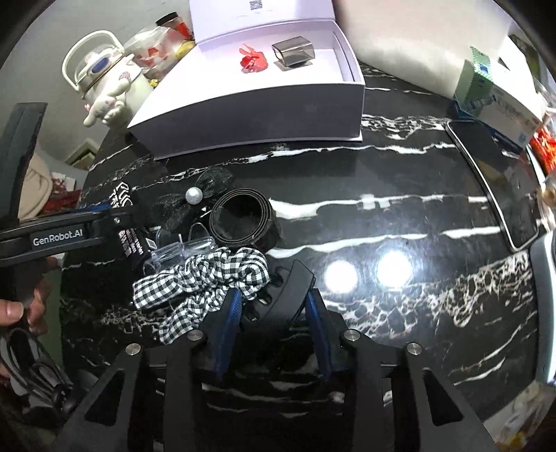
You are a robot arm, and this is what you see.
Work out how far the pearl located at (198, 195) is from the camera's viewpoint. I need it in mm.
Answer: 134
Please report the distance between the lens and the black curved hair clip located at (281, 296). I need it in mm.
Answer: 118
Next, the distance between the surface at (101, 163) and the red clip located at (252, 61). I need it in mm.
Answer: 295
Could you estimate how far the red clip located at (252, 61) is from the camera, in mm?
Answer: 219
